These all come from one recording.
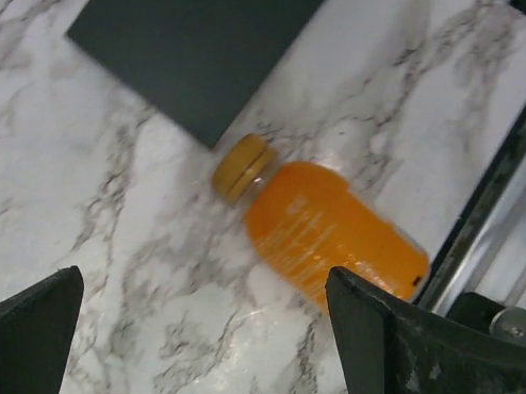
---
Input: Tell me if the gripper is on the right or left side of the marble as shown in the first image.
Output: right
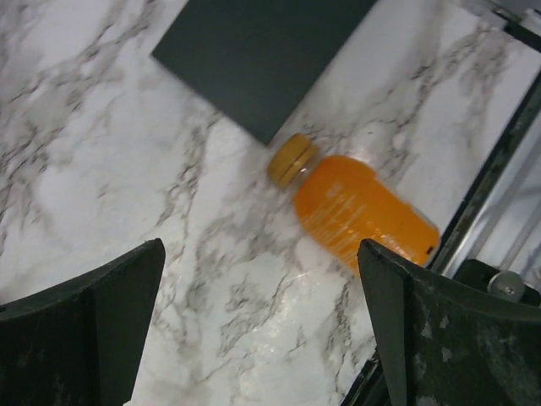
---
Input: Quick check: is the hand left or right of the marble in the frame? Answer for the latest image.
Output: right
